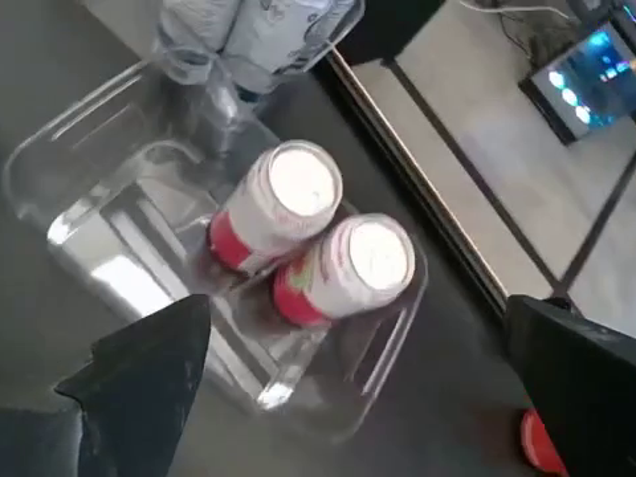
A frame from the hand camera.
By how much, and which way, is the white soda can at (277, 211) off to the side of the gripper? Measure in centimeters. 3.7 cm left
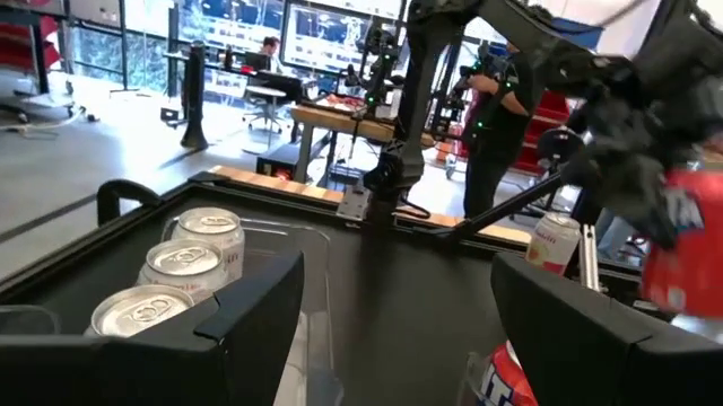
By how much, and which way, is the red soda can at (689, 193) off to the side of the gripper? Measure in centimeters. 28.5 cm right
